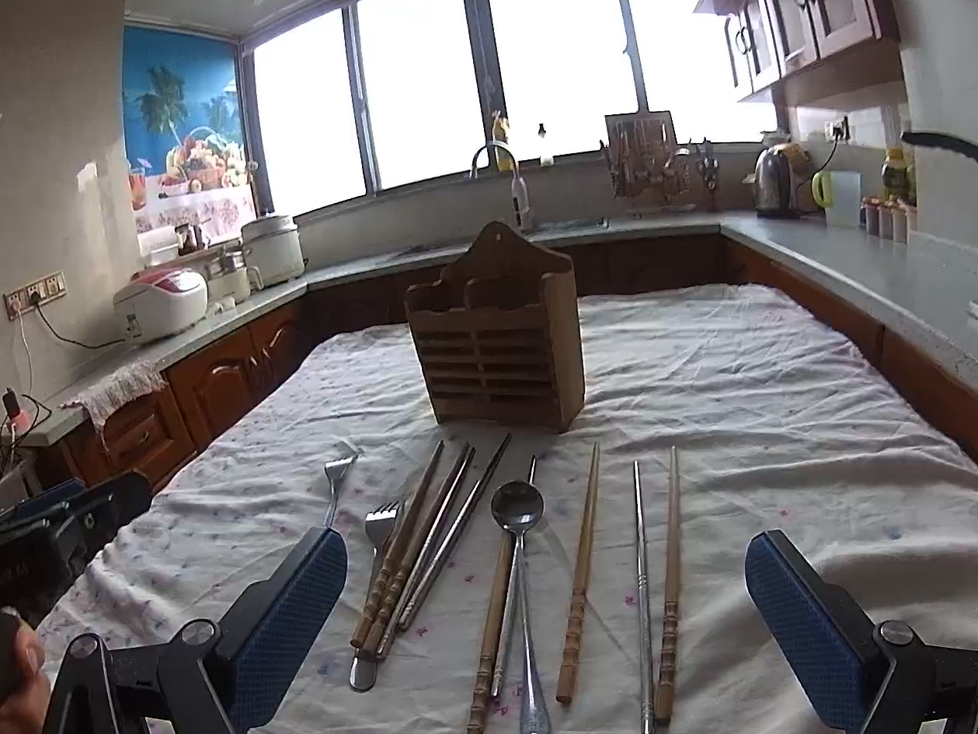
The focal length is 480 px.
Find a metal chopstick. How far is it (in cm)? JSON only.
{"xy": [643, 598], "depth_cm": 22.7}
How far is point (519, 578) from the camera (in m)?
0.255
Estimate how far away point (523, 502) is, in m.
0.291
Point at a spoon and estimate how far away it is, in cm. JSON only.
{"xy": [523, 582], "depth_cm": 25.1}
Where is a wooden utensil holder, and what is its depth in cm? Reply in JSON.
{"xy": [499, 345], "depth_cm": 39.2}
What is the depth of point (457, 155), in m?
1.858
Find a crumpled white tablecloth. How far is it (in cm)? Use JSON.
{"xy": [806, 419], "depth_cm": 35.2}
